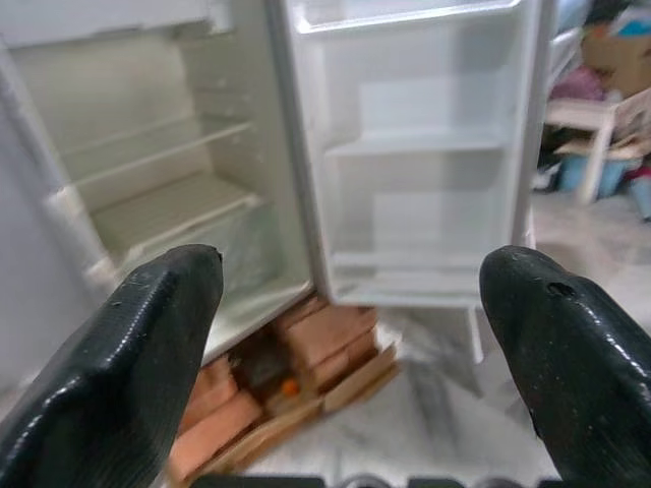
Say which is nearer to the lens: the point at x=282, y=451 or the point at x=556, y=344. The point at x=556, y=344.
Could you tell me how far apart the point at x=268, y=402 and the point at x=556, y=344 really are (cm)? 102 centimeters.
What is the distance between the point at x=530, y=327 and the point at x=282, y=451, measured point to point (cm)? 95 centimeters.
